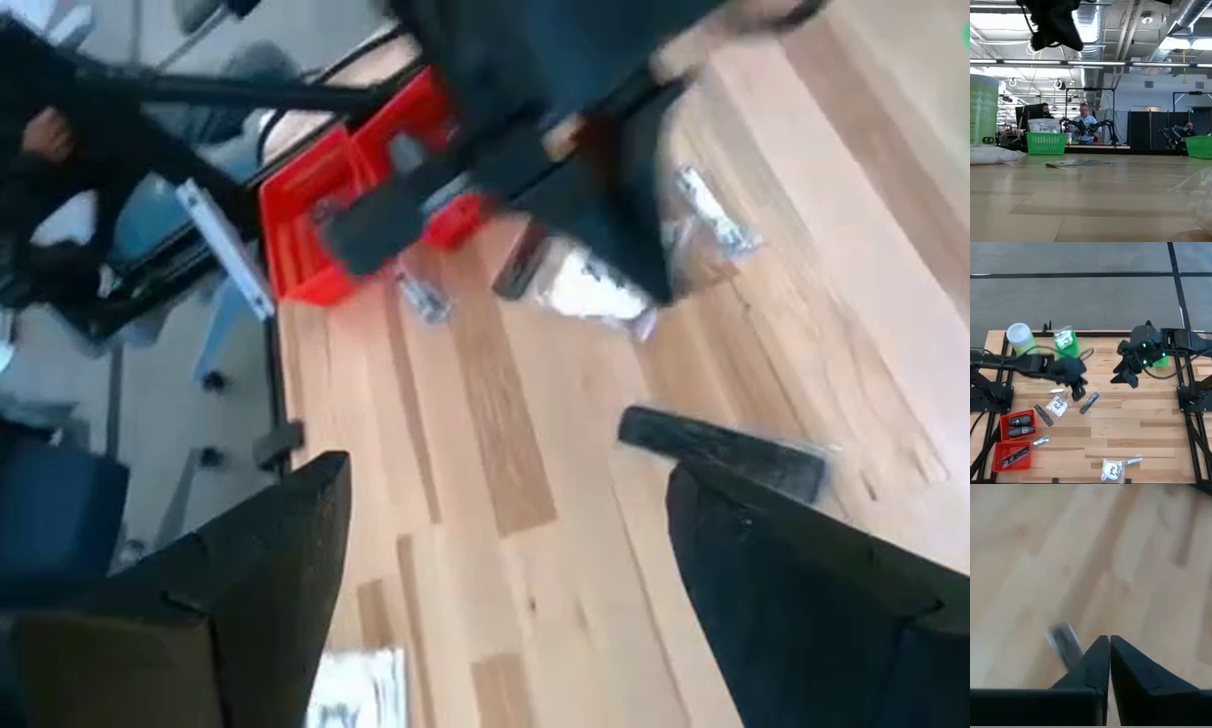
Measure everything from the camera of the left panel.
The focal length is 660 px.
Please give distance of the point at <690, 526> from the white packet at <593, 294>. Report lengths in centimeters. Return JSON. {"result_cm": 38.5}
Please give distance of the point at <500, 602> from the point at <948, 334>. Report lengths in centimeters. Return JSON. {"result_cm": 31.7}
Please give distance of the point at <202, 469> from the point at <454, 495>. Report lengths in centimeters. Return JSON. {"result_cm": 155.9}
